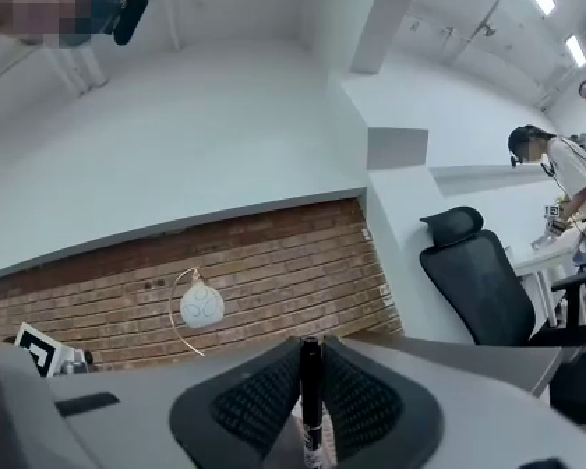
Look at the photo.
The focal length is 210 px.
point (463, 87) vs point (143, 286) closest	point (143, 286)
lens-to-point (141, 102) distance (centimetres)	114.5
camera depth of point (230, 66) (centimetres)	133.4
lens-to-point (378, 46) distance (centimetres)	93.2
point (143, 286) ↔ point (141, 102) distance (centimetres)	119.4
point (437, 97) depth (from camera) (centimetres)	148.6
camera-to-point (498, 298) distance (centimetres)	60.0
